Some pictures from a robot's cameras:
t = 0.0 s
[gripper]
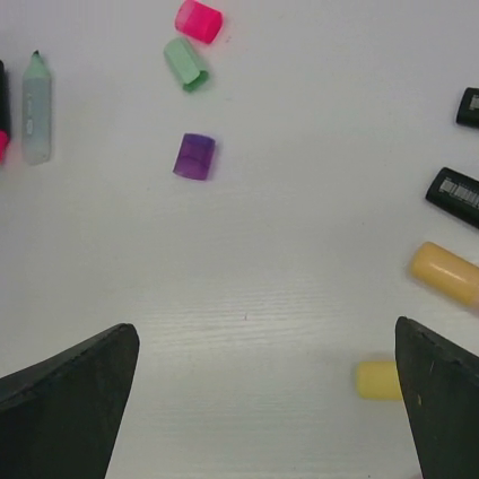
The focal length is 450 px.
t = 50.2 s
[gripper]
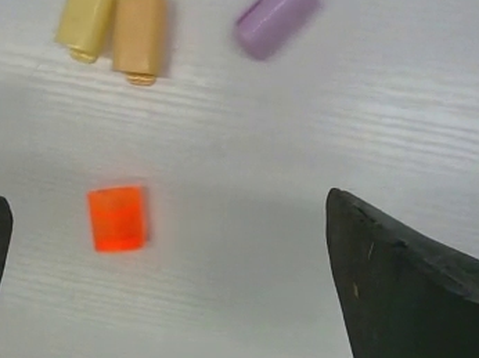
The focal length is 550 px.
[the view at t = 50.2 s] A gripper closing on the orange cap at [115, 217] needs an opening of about 3 cm.
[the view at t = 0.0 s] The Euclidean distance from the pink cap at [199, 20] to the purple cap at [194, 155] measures 11 cm.
